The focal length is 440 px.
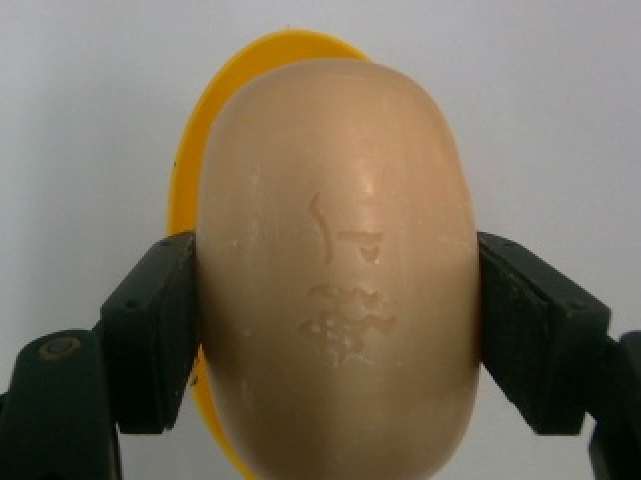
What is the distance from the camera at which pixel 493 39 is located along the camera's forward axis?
188mm

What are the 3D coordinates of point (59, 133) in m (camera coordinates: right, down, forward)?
(-0.102, -0.042, 0.164)

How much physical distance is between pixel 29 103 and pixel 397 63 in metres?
0.149

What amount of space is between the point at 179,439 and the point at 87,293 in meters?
0.065

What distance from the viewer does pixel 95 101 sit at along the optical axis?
0.167m

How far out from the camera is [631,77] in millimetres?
192

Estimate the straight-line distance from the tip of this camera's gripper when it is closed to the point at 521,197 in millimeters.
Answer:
107

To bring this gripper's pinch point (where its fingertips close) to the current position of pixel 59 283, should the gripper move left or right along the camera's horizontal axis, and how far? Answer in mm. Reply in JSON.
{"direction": "left", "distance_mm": 102}

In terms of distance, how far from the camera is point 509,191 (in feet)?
0.594

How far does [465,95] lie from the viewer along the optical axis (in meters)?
0.184

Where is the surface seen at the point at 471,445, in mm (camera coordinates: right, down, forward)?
(58, 79, 169)

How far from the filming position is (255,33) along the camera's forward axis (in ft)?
0.584

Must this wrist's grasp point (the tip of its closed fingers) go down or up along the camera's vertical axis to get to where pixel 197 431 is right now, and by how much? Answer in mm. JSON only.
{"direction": "down", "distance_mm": 64}

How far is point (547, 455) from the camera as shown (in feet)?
0.561

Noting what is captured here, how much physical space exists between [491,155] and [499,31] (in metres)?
0.055

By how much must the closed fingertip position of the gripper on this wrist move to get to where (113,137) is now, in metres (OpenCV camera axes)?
(-0.084, -0.047, 0.054)

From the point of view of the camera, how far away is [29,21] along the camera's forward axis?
6.61 inches

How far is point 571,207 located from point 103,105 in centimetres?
19.3

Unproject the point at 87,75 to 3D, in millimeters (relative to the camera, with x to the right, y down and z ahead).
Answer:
(-93, -66, 168)

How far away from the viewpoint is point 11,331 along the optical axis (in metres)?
0.155

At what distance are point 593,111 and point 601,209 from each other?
0.137ft
